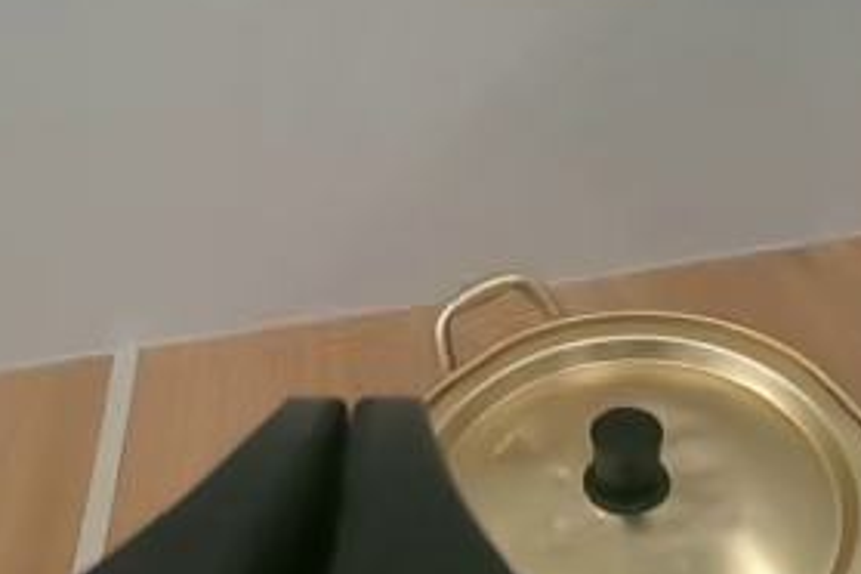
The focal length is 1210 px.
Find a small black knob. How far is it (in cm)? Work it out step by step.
Pixel: (631, 464)
Edge pixels: (628, 408), (628, 516)
Size in the image = 516 − 408 = 108 px
Physical size ≈ 3.4 cm
Distance from the camera = focal length × physical size / size in the image = 1210 × 3.4 / 108 = 38.1 cm
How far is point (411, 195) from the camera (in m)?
0.567
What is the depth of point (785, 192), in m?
0.589
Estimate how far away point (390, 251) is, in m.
0.583
